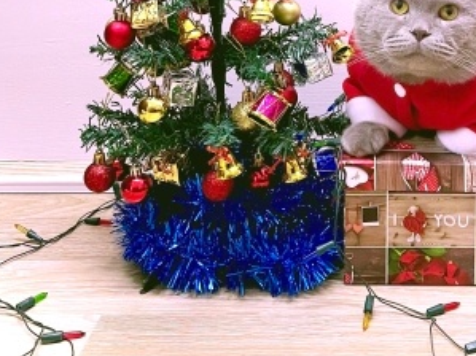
**Question:** Of the two, pixel (351, 270) and pixel (35, 191), which is closest to the camera?
A. pixel (351, 270)
B. pixel (35, 191)
**Answer:** A

**Question:** What's the depth of the small christmas tree at (215, 18) in this frame?
A. 0.80 m
B. 1.25 m
**Answer:** B

**Question:** What's the as-the-crow-flies distance from the small christmas tree at (215, 18) to the blue tinsel garland at (239, 234)?
A. 0.19 m
B. 0.28 m
**Answer:** A

**Question:** Estimate the distance that separates pixel (351, 270) and pixel (35, 191).
A. 0.65 m
B. 0.38 m
**Answer:** B

**Question:** Depth of the blue tinsel garland at (239, 234) from the viewer?
A. 3.06 m
B. 0.78 m
C. 1.94 m
D. 1.23 m
**Answer:** D

